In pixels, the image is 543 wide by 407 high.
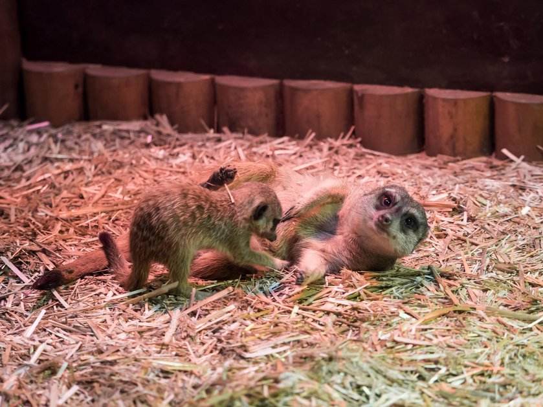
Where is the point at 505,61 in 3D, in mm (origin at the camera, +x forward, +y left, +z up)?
(5921, -2107, 1274)

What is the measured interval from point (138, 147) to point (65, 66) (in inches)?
54.1

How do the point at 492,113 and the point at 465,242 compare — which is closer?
the point at 465,242

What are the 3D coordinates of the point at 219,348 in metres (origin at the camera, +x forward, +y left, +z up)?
(3.46, 0.27, -0.76)

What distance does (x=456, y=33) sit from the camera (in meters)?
5.99

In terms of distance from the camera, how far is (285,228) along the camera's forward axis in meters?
4.63

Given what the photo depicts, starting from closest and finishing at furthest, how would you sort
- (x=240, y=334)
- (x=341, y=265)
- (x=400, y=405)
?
(x=400, y=405), (x=240, y=334), (x=341, y=265)

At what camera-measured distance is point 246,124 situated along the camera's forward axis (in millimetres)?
6656

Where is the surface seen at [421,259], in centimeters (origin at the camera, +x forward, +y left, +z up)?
(459, -104, -39)

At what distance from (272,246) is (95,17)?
377 cm

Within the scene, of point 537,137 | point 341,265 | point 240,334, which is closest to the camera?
point 240,334

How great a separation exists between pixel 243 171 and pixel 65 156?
2.25 m

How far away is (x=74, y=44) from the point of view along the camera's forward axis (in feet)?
23.4

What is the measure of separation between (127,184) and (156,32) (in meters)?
2.02

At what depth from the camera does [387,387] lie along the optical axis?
3.10 metres

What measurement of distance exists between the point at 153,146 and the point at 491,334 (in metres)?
3.90

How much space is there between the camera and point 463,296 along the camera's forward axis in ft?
13.2

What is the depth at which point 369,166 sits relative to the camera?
593 cm

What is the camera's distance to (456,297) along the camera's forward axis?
13.0ft

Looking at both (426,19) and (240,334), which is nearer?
(240,334)

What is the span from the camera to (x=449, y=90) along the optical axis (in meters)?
6.14

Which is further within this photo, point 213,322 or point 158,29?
point 158,29

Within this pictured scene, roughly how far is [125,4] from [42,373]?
182 inches
